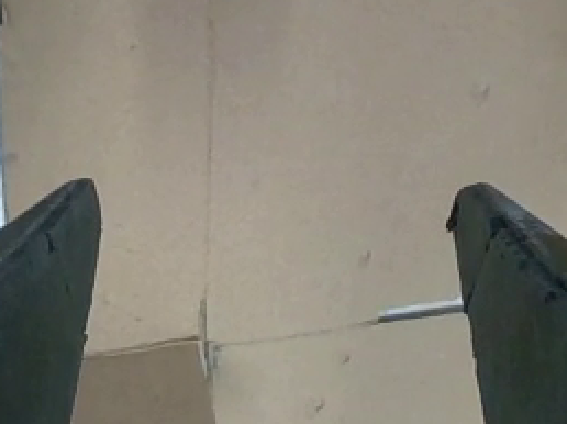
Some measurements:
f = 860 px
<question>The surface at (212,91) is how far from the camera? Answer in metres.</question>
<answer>0.250 m</answer>
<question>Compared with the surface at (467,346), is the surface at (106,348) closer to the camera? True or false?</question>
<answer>true</answer>
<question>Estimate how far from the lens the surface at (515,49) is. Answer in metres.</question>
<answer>0.277 m</answer>
